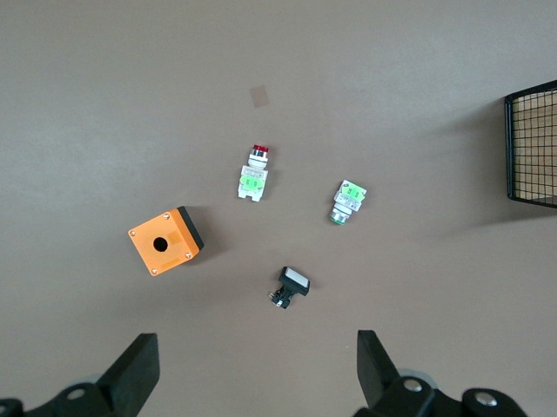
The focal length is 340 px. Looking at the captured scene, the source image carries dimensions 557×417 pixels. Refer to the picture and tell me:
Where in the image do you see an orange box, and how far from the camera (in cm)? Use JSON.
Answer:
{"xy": [166, 242], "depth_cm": 49.6}

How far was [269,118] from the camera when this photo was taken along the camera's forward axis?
515mm

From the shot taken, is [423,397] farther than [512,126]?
No

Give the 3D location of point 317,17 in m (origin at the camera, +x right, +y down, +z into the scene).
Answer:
(0.052, -0.284, 0.489)

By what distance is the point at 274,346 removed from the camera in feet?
1.897

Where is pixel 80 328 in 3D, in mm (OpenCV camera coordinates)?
(-352, 205, 587)

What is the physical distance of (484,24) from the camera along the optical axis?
0.482 m

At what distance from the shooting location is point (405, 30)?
0.487 meters

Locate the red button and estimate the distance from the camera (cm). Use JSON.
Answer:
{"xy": [254, 170], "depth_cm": 50.3}

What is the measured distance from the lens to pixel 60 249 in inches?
22.19

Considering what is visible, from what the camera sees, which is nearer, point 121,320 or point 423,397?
point 423,397

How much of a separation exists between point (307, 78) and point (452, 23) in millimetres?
221

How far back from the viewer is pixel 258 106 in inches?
20.19

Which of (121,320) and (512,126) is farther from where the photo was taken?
(121,320)

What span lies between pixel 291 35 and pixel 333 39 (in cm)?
6.3

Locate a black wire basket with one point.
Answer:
(533, 143)

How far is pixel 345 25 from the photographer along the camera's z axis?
0.489 meters

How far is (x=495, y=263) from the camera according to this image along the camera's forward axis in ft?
1.767

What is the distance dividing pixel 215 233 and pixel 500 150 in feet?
1.514

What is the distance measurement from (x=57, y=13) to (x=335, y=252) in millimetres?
558
